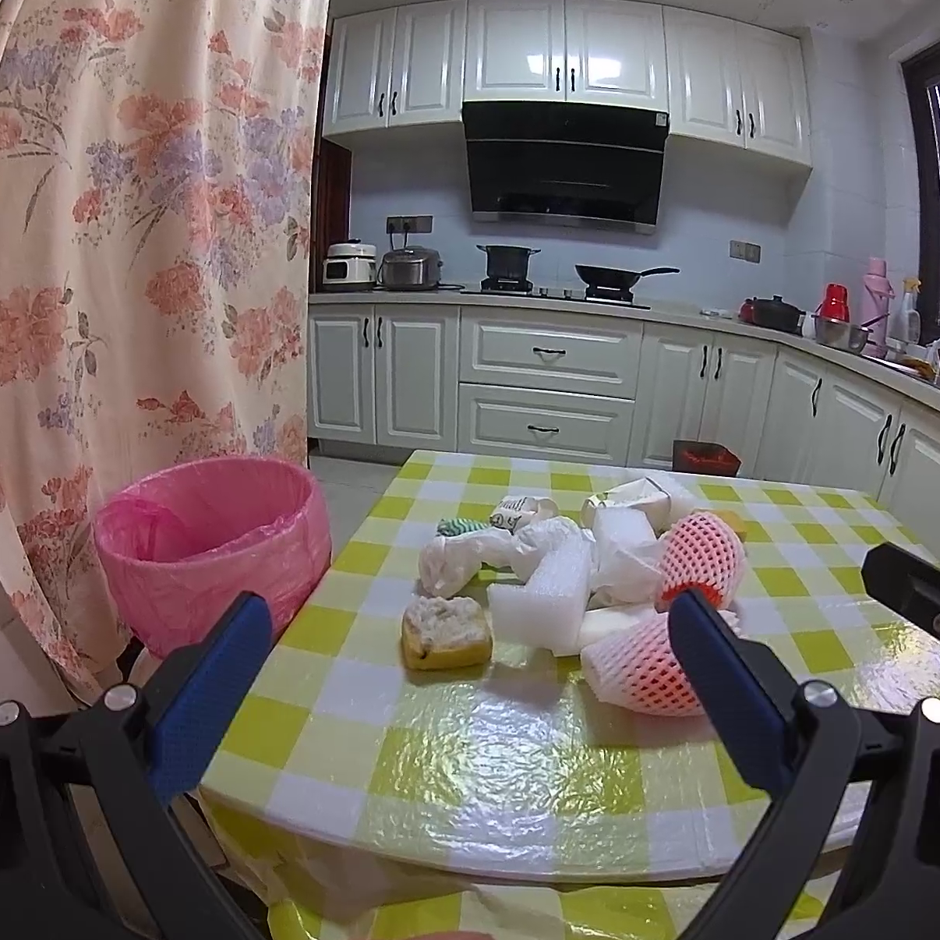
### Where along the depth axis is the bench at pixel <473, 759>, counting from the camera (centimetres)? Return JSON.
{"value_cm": 27.0}

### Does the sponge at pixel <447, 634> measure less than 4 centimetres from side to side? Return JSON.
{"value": false}

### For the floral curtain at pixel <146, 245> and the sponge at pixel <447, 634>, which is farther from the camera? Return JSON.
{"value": "floral curtain"}

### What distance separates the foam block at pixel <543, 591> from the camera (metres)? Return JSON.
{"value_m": 0.326}

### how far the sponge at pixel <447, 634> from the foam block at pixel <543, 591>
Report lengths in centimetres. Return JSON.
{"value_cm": 8.3}

